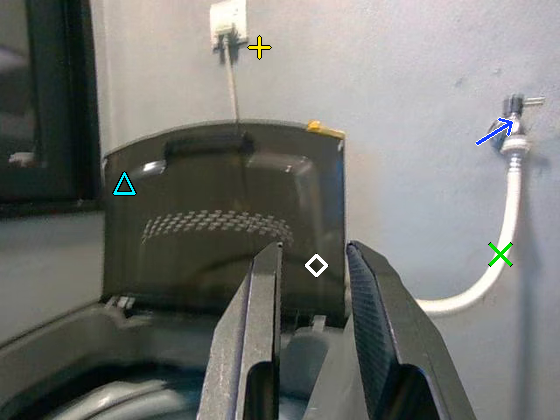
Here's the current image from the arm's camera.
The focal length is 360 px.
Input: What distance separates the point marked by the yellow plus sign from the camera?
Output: Approx. 28.4 inches.
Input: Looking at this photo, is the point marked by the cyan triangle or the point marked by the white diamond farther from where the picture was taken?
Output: The point marked by the cyan triangle.
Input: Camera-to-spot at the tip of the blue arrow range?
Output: Approx. 21.8 inches.
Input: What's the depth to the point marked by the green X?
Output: Approx. 19.2 inches.
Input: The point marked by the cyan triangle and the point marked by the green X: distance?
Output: Approx. 23.2 inches.
